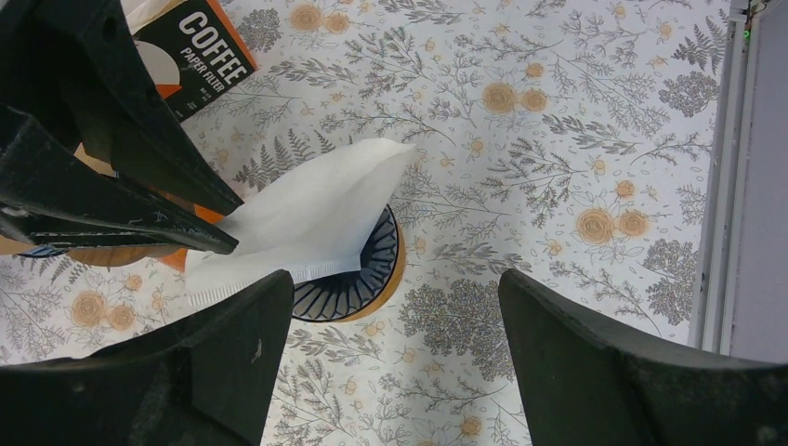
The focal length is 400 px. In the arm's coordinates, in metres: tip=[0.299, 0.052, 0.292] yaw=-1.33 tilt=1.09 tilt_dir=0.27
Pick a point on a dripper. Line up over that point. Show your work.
Dripper: at (372, 269)
Spot straight below the gripper: (413, 300)
Error right in the image ≈ -0.021 m
Error up in the image ≈ 0.012 m
Image right, in the arm's axes = (cos(yaw), sin(yaw)) = (cos(-1.33), sin(-1.33)) = (0.238, -0.971)
Image up, in the arm's axes = (-sin(yaw), cos(yaw)) = (0.971, 0.238)
Move = error right × image right + error up × image up = -0.021 × (0.238, -0.971) + 0.012 × (0.971, 0.238) = (0.007, 0.023) m
Goal = tip + move = (0.299, 0.052) + (0.007, 0.023) = (0.306, 0.075) m
Distance to move = √(0.007² + 0.023²) = 0.024 m
Lined up before moving (within 0.02 m)? 0.024 ≥ 0.02, so no
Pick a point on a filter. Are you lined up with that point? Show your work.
Filter: at (308, 224)
Spot straight below the gripper: (413, 300)
Error right in the image ≈ -0.049 m
Error up in the image ≈ 0.032 m
Image right, in the arm's axes = (cos(yaw), sin(yaw)) = (cos(-1.33), sin(-1.33)) = (0.238, -0.971)
Image up, in the arm's axes = (-sin(yaw), cos(yaw)) = (0.971, 0.238)
Move = error right × image right + error up × image up = -0.049 × (0.238, -0.971) + 0.032 × (0.971, 0.238) = (0.019, 0.055) m
Goal = tip + move = (0.299, 0.052) + (0.019, 0.055) = (0.318, 0.107) m
Distance to move = √(0.019² + 0.055²) = 0.058 m
Lined up (within 0.02 m)? 0.058 ≥ 0.02, so no
